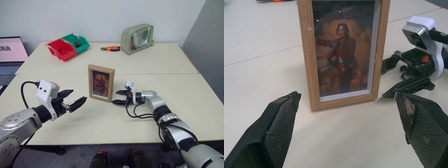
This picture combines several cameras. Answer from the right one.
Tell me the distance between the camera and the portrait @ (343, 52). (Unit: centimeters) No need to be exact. 20 centimeters
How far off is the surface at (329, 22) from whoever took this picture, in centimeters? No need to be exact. 18 centimeters
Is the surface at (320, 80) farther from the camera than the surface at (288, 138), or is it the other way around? The surface at (320, 80)
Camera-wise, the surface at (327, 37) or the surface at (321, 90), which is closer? The surface at (327, 37)
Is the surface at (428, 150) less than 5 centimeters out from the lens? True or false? False
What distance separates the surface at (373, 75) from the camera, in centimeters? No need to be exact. 23 centimeters
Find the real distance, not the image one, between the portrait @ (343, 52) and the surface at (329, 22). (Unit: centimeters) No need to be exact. 4 centimeters
